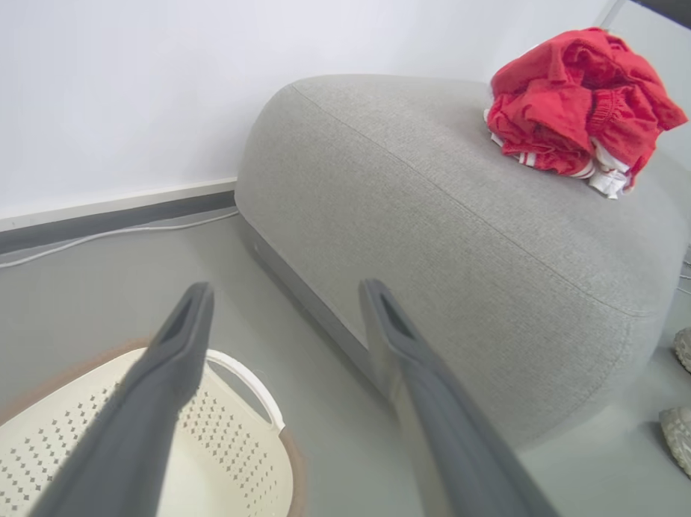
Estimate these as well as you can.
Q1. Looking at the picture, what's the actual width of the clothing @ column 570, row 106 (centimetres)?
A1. roughly 18.8 cm

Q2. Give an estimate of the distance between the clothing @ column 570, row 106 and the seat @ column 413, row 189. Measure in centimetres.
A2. About 18.8 cm.

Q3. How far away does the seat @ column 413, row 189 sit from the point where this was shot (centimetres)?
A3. Roughly 40.5 cm from the viewpoint.

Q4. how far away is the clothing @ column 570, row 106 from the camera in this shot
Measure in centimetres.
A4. Its depth is about 38.0 cm.

